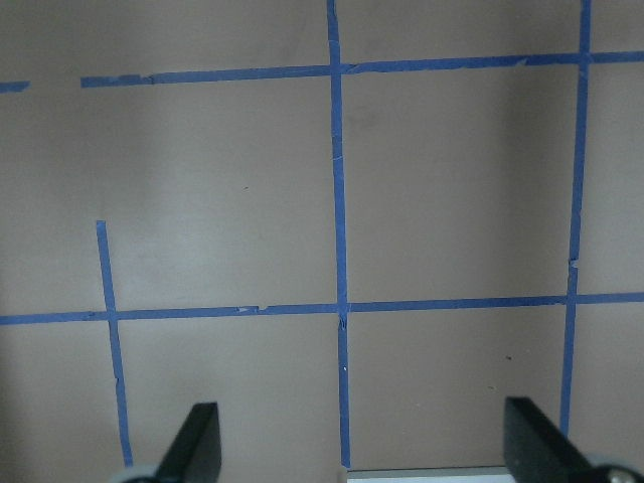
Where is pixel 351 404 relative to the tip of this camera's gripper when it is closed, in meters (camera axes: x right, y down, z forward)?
(0.015, 0.121, 0.350)

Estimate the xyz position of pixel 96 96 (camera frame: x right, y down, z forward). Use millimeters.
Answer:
(-228, -140, 457)

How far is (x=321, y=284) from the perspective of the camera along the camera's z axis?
486 mm

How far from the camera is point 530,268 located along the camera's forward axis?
0.48 metres

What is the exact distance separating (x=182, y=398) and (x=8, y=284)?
8.71 inches

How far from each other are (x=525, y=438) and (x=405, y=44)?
39.7 centimetres

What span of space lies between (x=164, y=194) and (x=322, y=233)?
165mm

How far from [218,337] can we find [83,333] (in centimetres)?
14.7

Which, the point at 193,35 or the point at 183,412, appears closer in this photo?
the point at 193,35

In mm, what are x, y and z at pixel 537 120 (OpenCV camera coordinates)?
(205, -116, 455)

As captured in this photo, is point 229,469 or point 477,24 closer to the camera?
point 477,24

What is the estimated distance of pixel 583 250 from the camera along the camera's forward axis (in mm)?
476

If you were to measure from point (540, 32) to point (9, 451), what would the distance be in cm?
72.1

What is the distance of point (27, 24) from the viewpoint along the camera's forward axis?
17.58 inches

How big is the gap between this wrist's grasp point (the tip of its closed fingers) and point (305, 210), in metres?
0.33

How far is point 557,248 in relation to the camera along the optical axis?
1.562ft

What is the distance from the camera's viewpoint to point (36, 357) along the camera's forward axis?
50.5cm

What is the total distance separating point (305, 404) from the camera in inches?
20.08

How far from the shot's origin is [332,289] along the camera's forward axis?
0.49m

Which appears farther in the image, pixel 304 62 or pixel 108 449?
pixel 108 449

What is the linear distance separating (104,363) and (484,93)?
1.595 ft

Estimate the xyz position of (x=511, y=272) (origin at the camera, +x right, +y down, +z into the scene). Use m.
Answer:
(0.190, 0.035, 0.481)

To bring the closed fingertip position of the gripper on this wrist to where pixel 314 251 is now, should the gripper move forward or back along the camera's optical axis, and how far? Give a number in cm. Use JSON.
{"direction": "forward", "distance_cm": 32.1}

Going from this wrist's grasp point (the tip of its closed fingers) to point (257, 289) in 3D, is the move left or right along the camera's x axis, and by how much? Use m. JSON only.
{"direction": "left", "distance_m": 0.085}

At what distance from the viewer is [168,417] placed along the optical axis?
20.28 inches
